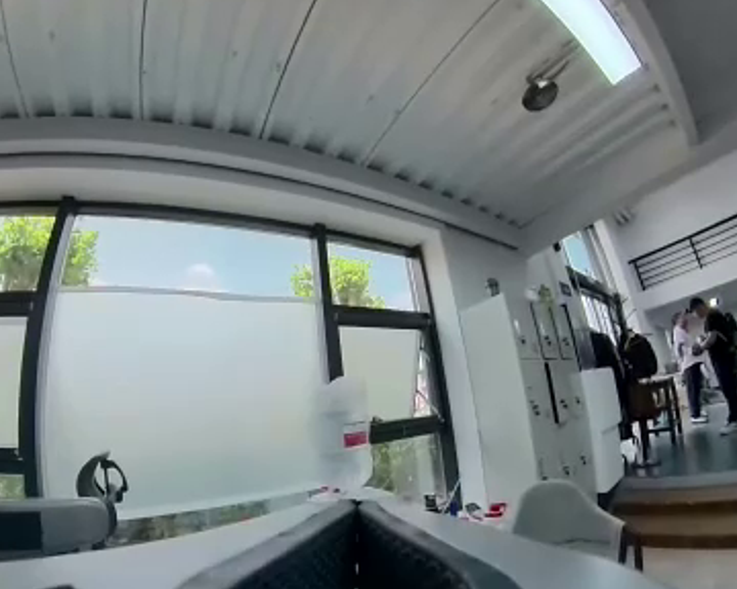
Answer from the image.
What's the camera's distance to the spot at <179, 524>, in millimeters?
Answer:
That's 1176 mm.
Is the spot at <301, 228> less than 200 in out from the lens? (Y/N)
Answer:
Y
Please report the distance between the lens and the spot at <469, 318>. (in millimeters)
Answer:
2133 mm, roughly.
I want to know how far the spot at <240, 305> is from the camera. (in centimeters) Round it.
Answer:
Around 182 cm.
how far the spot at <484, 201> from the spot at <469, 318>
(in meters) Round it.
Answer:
Just about 1.18 m.
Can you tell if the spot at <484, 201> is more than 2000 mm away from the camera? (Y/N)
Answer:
Y
